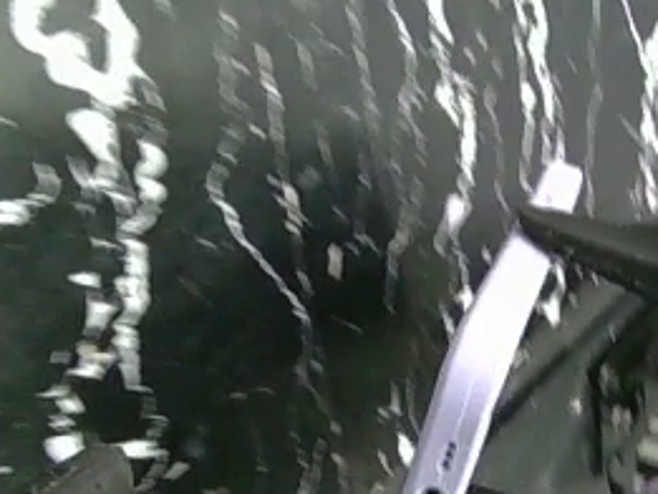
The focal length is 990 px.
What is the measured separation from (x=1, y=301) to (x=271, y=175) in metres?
0.083

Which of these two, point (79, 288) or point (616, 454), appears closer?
point (79, 288)

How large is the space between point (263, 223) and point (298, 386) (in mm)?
54

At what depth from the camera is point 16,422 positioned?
0.727ft

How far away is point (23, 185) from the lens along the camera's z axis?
8.41 inches

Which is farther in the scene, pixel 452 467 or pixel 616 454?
pixel 616 454

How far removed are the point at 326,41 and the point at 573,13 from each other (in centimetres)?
14.1

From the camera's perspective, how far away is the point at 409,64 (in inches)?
12.06

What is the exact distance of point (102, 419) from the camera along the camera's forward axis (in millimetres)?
240

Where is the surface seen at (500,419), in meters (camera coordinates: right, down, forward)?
(0.072, 0.072, 0.403)

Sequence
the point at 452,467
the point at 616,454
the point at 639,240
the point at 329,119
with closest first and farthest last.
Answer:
the point at 452,467 → the point at 639,240 → the point at 329,119 → the point at 616,454

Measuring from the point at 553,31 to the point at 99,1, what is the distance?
0.654 ft

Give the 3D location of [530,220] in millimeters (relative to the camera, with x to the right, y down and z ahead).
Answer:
(48, -6, 233)

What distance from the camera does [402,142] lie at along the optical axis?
0.310 meters

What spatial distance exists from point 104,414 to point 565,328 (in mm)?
246

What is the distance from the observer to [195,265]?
0.254 metres

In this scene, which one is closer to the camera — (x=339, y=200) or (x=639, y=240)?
(x=639, y=240)

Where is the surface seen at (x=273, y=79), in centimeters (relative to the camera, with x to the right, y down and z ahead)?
(-1.4, -4.3, 26.3)

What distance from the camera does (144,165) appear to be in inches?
9.31

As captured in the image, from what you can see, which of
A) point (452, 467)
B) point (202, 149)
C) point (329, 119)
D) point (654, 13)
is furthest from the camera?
point (654, 13)

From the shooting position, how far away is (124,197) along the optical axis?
0.234 m

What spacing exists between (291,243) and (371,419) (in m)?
0.078

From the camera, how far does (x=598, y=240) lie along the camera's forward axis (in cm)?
22.0
